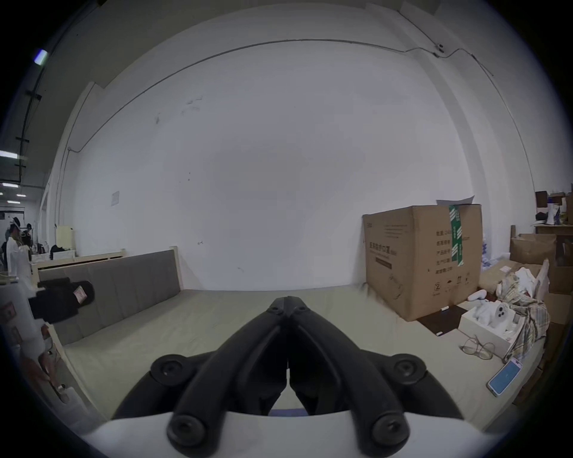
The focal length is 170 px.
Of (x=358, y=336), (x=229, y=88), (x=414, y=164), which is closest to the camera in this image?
(x=358, y=336)

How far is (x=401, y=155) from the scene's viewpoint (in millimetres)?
1113

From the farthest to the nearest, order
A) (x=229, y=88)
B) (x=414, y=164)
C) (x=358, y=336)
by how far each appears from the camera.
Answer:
(x=229, y=88)
(x=414, y=164)
(x=358, y=336)

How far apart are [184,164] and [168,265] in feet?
2.881

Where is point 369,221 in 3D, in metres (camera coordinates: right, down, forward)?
(0.554, -0.049, 1.042)

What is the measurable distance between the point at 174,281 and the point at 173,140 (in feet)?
4.348

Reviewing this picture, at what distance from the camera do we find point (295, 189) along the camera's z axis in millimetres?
1194

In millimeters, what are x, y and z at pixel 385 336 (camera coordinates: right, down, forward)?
(379, 410, 493)

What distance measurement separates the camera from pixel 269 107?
1.206m

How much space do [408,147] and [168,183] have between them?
2.156 meters

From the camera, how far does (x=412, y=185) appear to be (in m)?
1.110

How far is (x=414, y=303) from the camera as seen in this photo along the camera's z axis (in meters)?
0.538

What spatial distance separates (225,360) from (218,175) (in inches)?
54.56

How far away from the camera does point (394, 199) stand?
112.9 centimetres

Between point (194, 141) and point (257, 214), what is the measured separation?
36.93 inches

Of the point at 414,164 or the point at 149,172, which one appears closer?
the point at 414,164

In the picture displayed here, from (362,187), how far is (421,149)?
763 millimetres

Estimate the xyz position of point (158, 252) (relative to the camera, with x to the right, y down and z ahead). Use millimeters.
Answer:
(-966, 176, 1032)

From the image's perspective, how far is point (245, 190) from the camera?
4.013 ft

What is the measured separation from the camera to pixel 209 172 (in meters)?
1.247

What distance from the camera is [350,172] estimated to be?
115.9 centimetres

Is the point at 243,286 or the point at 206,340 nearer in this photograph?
the point at 206,340

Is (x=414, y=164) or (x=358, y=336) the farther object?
(x=414, y=164)
